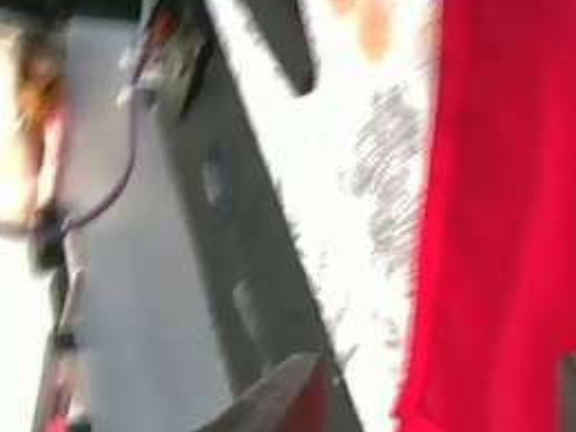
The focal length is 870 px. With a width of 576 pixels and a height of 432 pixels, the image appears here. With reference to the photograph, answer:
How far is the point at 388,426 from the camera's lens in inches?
13.65

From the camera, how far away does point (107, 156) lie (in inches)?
30.92

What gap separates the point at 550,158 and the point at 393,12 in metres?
0.113

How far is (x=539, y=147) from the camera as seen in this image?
25.6 cm

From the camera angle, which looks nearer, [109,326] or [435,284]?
[435,284]

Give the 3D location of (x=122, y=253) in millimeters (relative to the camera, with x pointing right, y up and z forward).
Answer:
(-133, -32, 751)

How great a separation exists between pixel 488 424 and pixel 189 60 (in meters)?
0.349

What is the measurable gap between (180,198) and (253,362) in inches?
6.11

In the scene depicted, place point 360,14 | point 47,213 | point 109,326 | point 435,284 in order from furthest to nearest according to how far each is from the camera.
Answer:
point 47,213 > point 109,326 > point 360,14 > point 435,284

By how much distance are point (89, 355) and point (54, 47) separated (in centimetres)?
31.7

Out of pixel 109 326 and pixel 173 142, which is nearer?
pixel 173 142

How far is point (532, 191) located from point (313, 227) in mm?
162

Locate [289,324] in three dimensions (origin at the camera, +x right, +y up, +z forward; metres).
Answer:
(0.001, -0.054, 0.438)

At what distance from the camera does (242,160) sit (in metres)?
0.492

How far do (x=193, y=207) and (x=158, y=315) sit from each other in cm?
12.0

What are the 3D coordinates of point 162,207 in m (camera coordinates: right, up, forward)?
(-0.085, 0.005, 0.637)

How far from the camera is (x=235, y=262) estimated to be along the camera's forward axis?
1.661 feet

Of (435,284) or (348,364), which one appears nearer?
(435,284)

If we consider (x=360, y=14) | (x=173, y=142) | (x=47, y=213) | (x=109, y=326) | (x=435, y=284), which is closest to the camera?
(x=435, y=284)

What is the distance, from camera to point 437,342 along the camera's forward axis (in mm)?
310

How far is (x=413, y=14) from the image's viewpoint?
326 mm

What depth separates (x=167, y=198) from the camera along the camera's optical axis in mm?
630

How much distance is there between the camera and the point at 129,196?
72.2 cm
